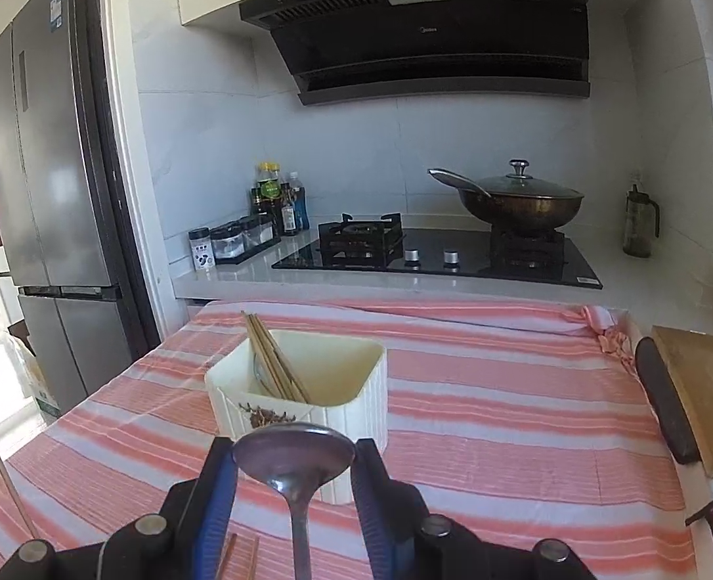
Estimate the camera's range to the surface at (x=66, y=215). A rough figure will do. 0.94 m.
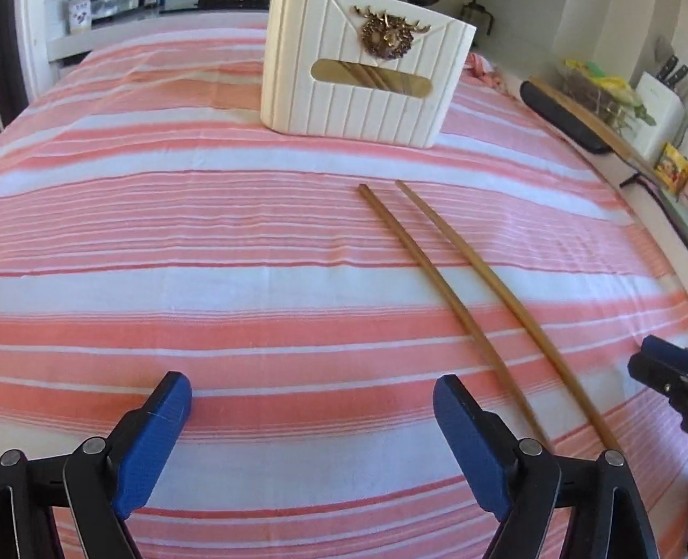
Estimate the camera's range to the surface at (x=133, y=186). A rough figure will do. 0.17 m.
